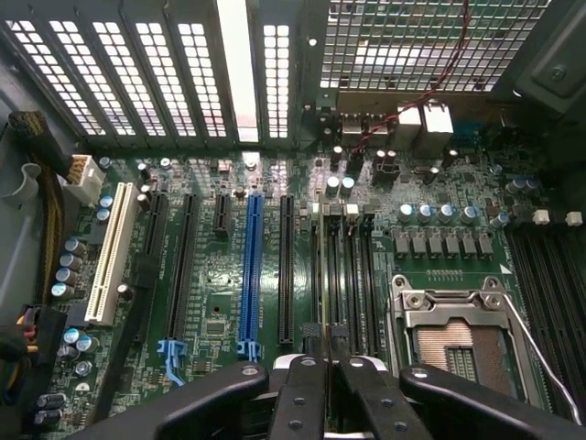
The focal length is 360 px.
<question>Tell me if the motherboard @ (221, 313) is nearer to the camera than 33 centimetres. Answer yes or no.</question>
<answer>Yes</answer>
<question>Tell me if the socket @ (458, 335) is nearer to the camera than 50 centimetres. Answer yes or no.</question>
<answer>Yes</answer>
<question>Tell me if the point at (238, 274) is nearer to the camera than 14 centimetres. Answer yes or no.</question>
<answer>No</answer>
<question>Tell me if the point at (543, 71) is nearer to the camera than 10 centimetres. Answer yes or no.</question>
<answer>No</answer>
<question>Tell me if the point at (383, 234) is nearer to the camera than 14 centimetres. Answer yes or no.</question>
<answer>No</answer>
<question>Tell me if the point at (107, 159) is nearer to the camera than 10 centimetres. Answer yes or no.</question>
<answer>No</answer>
